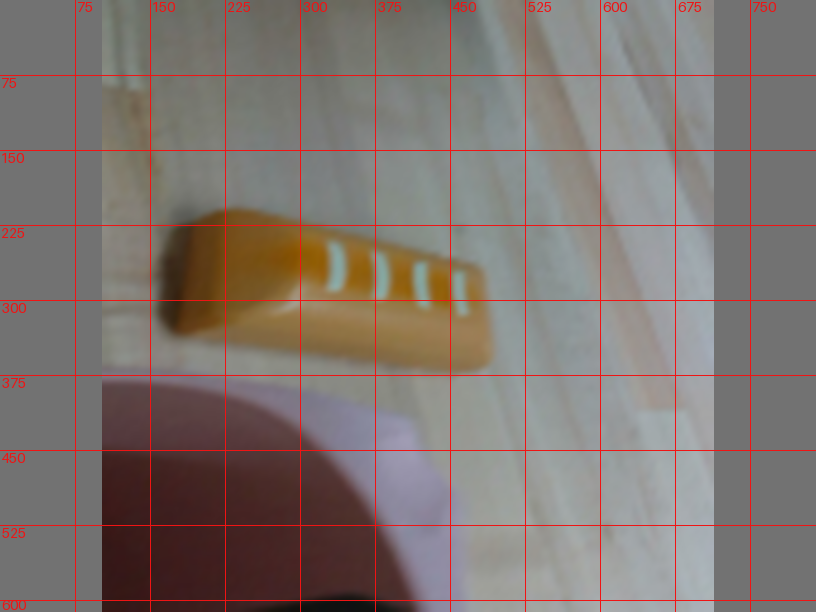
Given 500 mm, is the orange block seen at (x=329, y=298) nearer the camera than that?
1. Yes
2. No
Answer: 1. Yes
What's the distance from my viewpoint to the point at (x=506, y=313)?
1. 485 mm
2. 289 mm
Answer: 2. 289 mm
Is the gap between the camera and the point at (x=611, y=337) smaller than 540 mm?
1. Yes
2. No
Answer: 1. Yes
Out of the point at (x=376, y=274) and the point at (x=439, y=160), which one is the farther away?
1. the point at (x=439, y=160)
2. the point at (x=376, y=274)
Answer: 1. the point at (x=439, y=160)
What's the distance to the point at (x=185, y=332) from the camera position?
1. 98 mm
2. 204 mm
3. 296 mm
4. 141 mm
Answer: 2. 204 mm
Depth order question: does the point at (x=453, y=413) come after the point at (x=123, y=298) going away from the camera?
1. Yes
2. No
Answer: 1. Yes
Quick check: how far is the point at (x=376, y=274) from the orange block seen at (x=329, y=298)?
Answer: 19 mm
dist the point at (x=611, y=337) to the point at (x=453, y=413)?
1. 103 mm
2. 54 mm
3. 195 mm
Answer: 1. 103 mm
